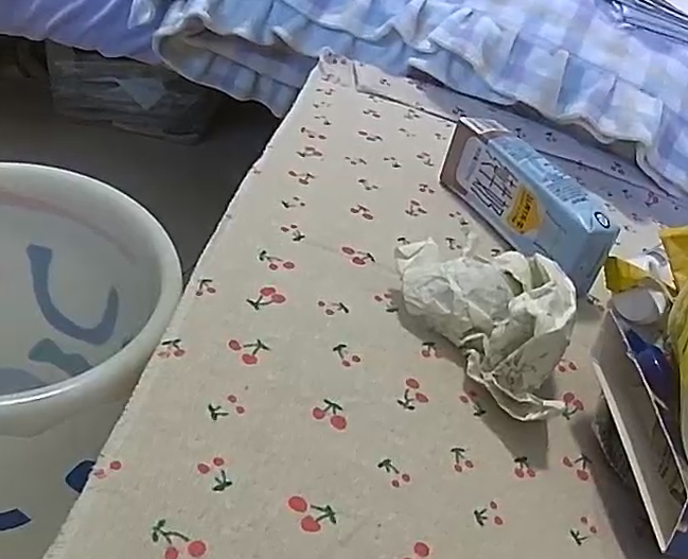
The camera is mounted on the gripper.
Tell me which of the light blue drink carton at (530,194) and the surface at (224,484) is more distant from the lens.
light blue drink carton at (530,194)
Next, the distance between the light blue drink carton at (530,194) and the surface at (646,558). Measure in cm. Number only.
20
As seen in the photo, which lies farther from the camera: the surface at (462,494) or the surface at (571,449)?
surface at (571,449)
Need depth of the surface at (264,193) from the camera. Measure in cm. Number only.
36
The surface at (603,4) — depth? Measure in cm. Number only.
53
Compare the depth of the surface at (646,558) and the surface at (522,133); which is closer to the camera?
surface at (646,558)
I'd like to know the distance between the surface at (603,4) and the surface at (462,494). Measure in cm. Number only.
49
